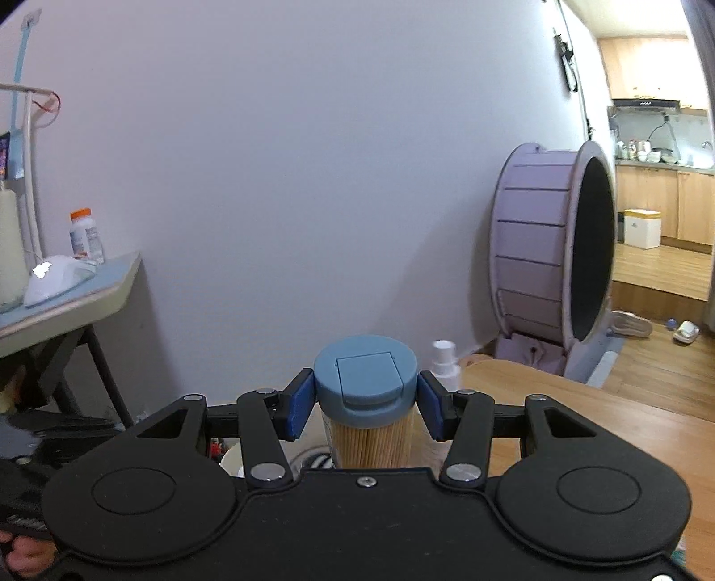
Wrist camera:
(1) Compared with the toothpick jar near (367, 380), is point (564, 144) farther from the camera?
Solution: Yes.
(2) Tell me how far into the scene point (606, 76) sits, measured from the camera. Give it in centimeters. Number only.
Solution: 216
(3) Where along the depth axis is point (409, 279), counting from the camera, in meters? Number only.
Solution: 1.02
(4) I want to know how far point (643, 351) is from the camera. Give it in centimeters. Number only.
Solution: 113
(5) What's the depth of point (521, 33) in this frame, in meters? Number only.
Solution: 1.17
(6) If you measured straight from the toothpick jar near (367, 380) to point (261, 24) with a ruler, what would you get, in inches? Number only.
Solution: 34
